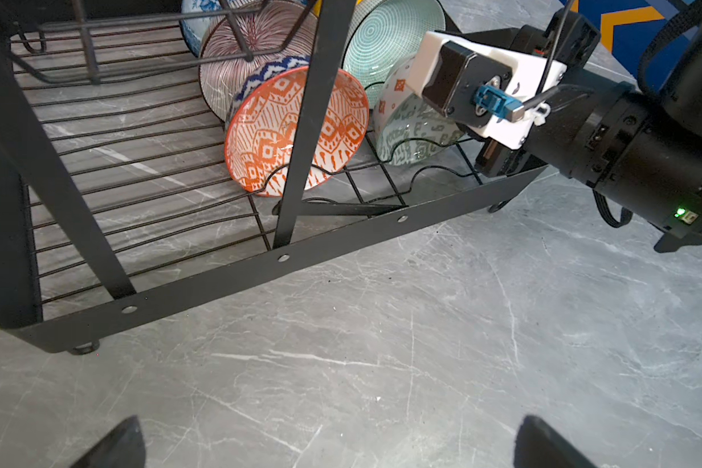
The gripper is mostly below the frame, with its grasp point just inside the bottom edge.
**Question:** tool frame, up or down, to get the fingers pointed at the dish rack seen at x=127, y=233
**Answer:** Down

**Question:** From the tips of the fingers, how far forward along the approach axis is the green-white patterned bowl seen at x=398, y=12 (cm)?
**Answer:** Roughly 34.3 cm

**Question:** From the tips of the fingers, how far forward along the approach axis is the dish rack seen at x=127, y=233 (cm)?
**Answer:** Roughly 20.3 cm

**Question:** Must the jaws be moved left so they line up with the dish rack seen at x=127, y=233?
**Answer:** Yes

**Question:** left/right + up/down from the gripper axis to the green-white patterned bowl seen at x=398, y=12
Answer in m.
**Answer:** 0.067 m right; 0.089 m up

